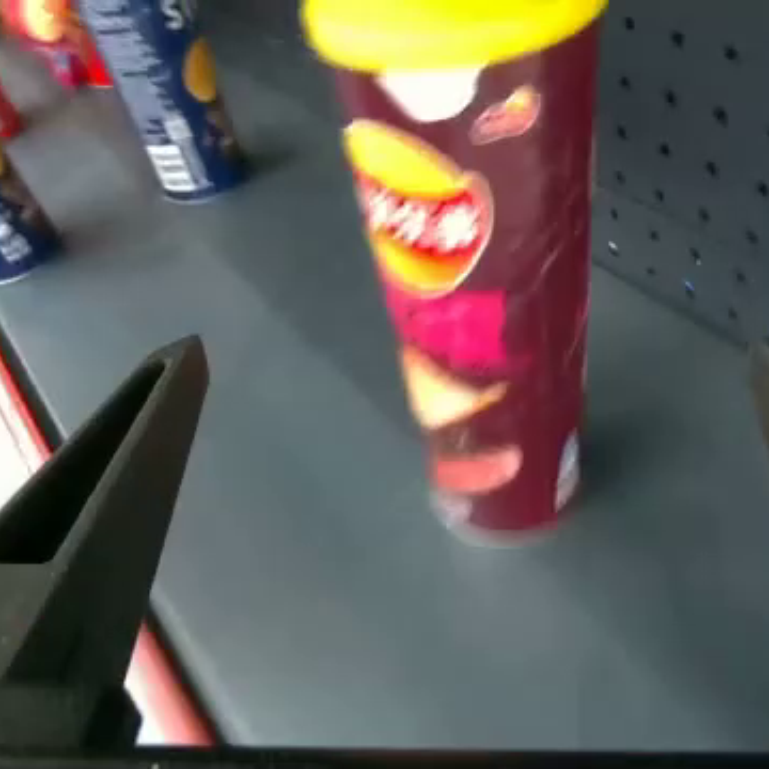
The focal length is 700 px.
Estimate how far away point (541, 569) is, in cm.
29.1
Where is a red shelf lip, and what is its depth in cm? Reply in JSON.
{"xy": [180, 723], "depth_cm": 26.4}
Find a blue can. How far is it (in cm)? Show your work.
Pixel: (148, 30)
Endpoints: (127, 108), (212, 68)
Span in pixels = √((212 − 127)² + (108 − 68)²) = 94 px
Actual span ≈ 6.3 cm
Distance from the camera = focal length × actual span ÷ span in pixels = 700 × 6.3 ÷ 94 = 46.9 cm
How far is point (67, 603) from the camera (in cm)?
7.8
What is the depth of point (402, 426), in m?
0.352
